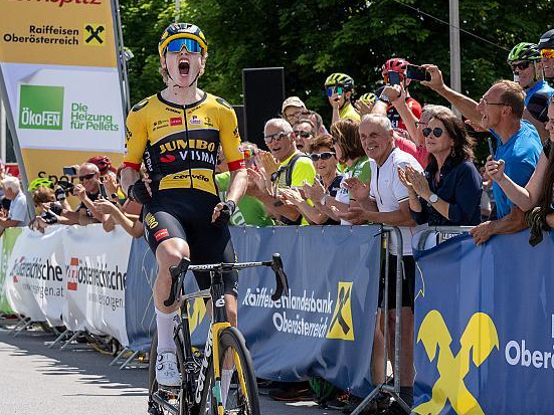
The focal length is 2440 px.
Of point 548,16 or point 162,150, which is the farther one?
point 548,16

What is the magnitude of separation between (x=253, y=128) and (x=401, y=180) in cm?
1348

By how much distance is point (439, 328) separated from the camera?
1453 cm

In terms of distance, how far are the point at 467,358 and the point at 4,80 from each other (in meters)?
22.7

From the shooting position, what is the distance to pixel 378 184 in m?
16.7

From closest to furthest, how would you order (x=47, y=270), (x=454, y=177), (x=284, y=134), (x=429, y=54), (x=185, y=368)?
(x=185, y=368)
(x=454, y=177)
(x=284, y=134)
(x=47, y=270)
(x=429, y=54)

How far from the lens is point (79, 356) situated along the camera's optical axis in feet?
81.6

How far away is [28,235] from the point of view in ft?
100

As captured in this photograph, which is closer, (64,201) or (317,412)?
(317,412)

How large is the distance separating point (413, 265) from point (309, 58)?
145ft

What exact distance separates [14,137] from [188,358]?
2321cm

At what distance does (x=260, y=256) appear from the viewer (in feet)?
61.9

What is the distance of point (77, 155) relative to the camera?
35.9m

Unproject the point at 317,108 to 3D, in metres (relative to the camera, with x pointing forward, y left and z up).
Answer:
(59.40, -0.98, 2.43)

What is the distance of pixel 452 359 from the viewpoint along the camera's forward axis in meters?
14.2

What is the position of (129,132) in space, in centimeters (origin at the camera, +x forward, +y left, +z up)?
(1346, 82, 42)

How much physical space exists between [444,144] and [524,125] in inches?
55.1

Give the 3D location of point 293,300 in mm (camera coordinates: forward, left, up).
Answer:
(18068, -119, -694)

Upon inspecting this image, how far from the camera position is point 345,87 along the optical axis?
907 inches

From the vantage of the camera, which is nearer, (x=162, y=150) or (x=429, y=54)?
(x=162, y=150)

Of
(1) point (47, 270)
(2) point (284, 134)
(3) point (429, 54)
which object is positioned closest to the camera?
(2) point (284, 134)

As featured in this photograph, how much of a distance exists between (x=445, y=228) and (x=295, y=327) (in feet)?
10.7

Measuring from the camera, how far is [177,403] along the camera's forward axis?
12.6 m
